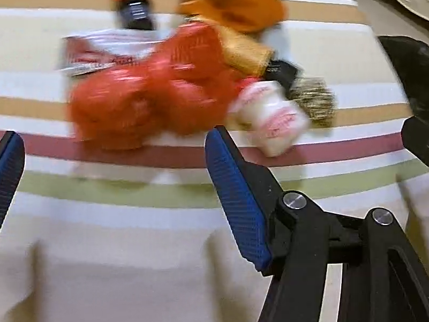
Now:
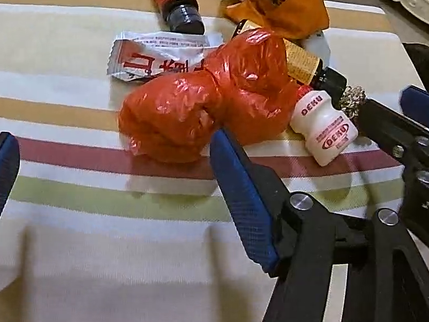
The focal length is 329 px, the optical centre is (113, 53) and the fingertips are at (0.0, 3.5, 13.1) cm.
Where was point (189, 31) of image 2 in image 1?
[140, 28]
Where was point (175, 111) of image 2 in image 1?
[108, 100]
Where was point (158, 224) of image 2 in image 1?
[101, 208]
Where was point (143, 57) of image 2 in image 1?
[92, 52]
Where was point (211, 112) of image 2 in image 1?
[150, 102]
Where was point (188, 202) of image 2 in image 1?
[128, 188]
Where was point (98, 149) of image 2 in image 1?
[49, 138]
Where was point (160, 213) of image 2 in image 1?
[103, 198]
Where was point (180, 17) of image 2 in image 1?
[131, 14]
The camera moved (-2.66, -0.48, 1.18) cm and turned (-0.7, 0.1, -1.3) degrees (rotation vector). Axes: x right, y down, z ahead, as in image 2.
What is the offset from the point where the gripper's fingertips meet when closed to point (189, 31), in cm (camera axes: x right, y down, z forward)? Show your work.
Same point in image 1: (140, 28)
Lens distortion: small
With the camera's turn undone = (140, 28) rotated by (0.7, -0.1, 1.3) degrees = (140, 25)
Disparity in x = 140 - 189 = -49 px
Pixels from centre = 140 - 113 = 27 px
Depth = (focal length × move right - pixels from centre × move ahead) / disparity = (329 × (-2.66) - 27 × 1.18) / (-49) = (-875.14 - 31.86) / (-49) = -907 / (-49) = 18.5 cm
Right of the camera = (x - centre x) × depth / focal length = (189 - 113) × 18.5 / 329 = 4.3 cm
Down from the camera = (y - centre y) × depth / focal length = (31 - 53) × 18.5 / 329 = -1.2 cm
From the fingertips = (right, down, depth) - fingertips = (4.3, -1.2, 18.5) - (0.0, 3.5, 13.1) = (4.3, -4.7, 5.4) cm
If I closed now, would that point be between the fingertips? no
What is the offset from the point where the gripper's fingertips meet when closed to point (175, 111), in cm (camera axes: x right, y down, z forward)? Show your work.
Same point in image 1: (108, 100)
Lens distortion: small
With the camera's turn undone = (108, 100) rotated by (0.7, -0.1, 1.3) degrees = (106, 96)
Disparity in x = 106 - 175 = -69 px
Pixels from centre = 106 - 113 = -7 px
Depth = (focal length × move right - pixels from centre × move ahead) / disparity = (329 × (-2.66) - (-7) × 1.18) / (-69) = (-875.14 - (-8.26)) / (-69) = -866.88 / (-69) = 12.6 cm
Right of the camera = (x - centre x) × depth / focal length = (175 - 113) × 12.6 / 329 = 2.4 cm
Down from the camera = (y - centre y) × depth / focal length = (111 - 53) × 12.6 / 329 = 2.2 cm
From the fingertips = (right, down, depth) - fingertips = (2.4, 2.2, 12.6) - (0.0, 3.5, 13.1) = (2.4, -1.3, -0.5) cm
If I closed now, would that point be between the fingertips? maybe
